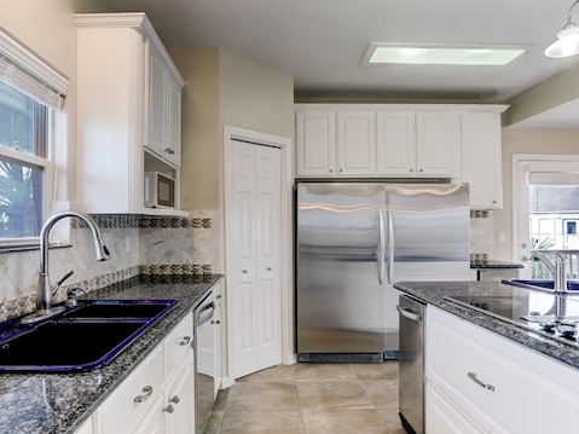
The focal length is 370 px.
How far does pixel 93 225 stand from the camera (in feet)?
4.53

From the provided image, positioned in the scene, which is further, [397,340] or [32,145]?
[397,340]

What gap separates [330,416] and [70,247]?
6.16 ft

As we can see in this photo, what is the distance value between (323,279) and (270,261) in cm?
50

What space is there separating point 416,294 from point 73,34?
221 centimetres

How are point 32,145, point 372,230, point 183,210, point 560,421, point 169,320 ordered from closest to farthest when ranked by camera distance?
point 560,421
point 169,320
point 32,145
point 183,210
point 372,230

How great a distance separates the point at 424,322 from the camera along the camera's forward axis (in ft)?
6.21

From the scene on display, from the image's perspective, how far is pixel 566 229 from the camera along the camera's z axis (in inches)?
170

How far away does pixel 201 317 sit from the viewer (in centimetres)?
201

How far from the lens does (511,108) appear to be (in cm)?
421

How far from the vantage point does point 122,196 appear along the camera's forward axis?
1903mm

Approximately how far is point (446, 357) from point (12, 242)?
1.89 metres

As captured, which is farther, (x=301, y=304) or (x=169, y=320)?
(x=301, y=304)

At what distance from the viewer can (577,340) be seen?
1061 millimetres

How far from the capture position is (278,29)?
2726 millimetres

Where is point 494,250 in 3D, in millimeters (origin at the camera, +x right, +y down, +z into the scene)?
(2318, 387, 4258)

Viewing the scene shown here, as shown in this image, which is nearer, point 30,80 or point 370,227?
point 30,80

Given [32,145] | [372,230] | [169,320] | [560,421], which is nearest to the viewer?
[560,421]

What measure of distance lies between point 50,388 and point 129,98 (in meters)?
1.53

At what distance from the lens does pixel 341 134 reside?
372 cm

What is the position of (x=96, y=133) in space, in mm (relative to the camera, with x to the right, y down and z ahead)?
(-1009, -433, 1927)

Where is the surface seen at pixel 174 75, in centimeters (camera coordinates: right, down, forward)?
(-79, -97, 257)

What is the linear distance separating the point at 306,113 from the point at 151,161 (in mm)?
1775
